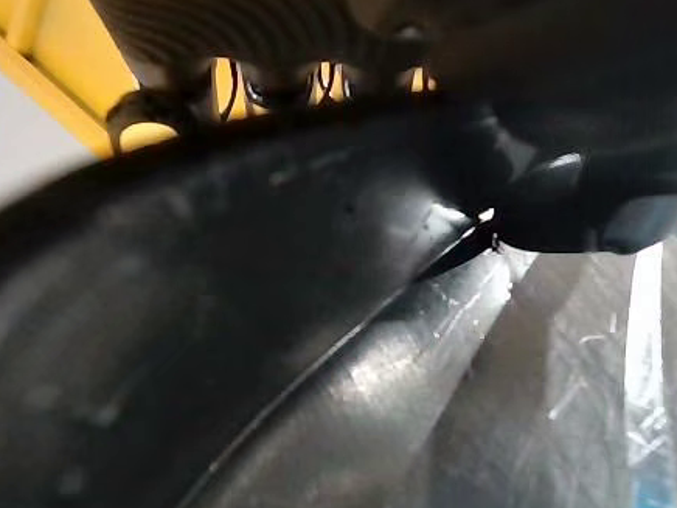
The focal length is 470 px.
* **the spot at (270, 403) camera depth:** 9.2cm
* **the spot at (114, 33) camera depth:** 6.7cm
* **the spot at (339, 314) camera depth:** 9.4cm
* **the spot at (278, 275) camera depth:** 8.3cm
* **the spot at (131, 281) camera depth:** 7.0cm
